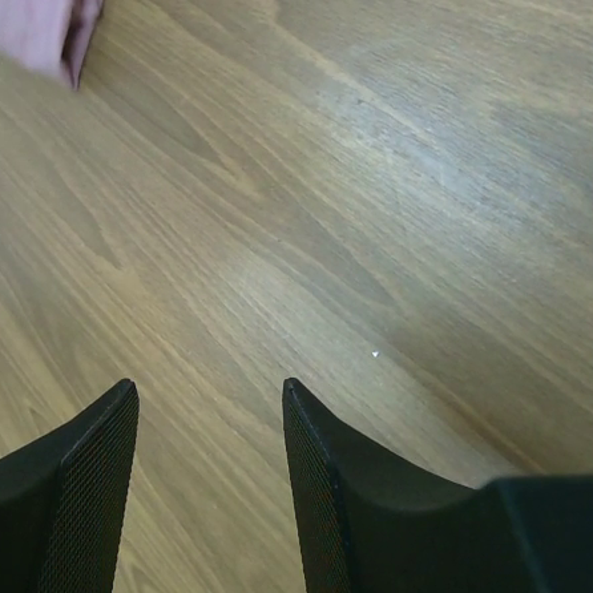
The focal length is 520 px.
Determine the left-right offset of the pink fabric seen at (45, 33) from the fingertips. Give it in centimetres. 10 left
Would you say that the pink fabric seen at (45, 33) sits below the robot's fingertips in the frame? no
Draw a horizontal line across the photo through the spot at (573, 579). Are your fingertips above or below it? above
